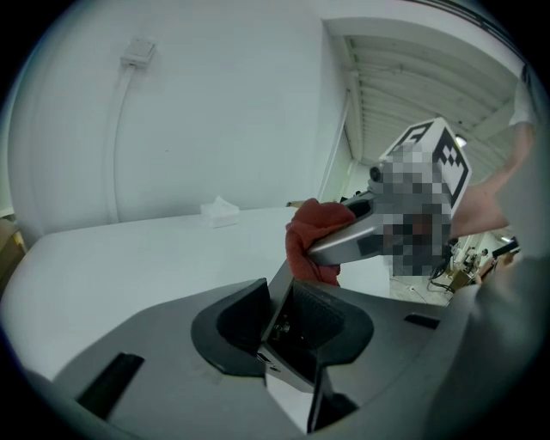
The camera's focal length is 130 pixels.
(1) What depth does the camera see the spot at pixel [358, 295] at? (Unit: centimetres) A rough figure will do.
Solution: 6 cm.
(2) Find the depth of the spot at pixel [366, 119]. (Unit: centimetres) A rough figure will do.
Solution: 215 cm.
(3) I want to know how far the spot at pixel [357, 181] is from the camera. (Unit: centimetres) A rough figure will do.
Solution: 419 cm.
